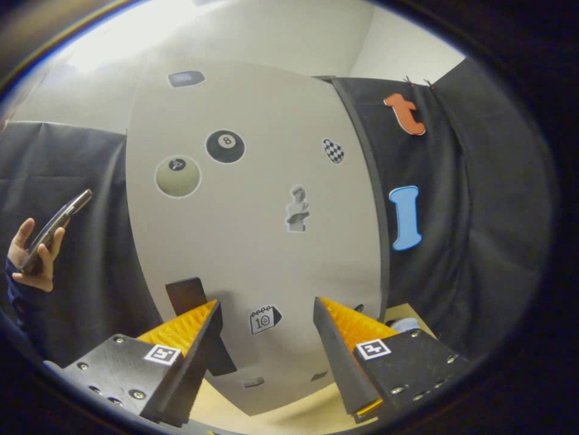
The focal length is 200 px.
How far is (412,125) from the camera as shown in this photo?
2.316 ft

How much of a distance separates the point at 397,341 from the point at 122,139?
0.498m

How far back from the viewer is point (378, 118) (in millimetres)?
739

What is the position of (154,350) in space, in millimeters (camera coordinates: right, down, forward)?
(-58, 67, 52)

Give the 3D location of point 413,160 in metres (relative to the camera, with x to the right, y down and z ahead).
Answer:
(0.566, -0.297, 0.732)

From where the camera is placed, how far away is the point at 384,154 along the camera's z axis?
0.755m

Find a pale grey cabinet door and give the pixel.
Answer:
(251, 241)

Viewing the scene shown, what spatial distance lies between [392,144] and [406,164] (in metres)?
0.119

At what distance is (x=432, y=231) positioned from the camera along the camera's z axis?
74.6 cm

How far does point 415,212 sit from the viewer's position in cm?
77.2

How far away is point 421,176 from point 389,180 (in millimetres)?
170

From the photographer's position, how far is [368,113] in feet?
2.440

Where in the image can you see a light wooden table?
(299, 417)

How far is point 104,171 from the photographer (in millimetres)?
238

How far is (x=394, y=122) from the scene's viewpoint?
727 mm

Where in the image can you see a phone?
(53, 226)
